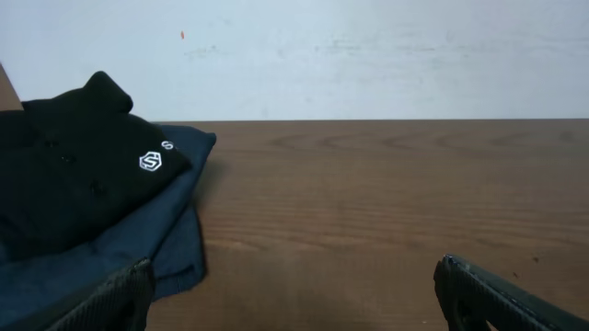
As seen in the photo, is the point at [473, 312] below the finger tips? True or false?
true
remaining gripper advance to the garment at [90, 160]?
19.3 cm
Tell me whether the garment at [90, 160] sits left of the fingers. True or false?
true
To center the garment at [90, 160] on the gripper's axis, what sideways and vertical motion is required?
left 20.4 cm, then down 5.2 cm
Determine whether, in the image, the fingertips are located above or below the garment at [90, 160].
below
